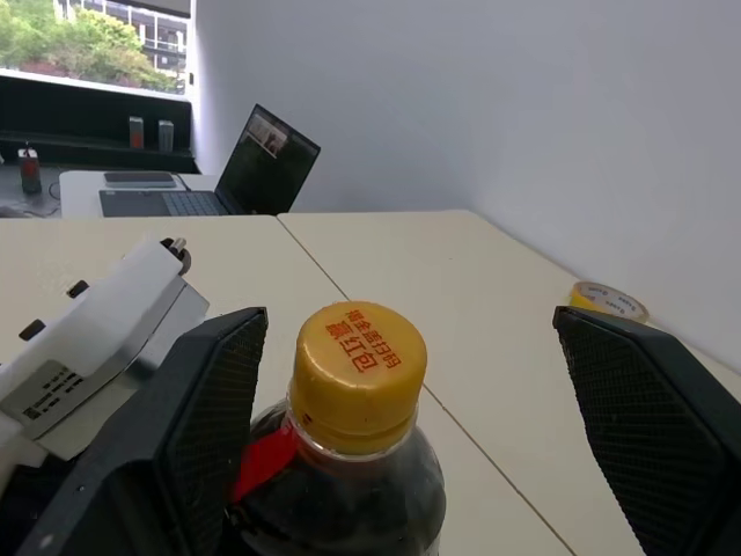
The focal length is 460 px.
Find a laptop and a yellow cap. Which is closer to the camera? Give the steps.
Laptop: pixel (273, 144), depth ≈ 86.2 cm
Yellow cap: pixel (361, 356), depth ≈ 8.1 cm
Compare the depths: 8.1 < 86.2
Closer: yellow cap
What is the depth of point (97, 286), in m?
0.10
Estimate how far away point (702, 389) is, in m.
0.07
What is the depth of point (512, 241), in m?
0.72
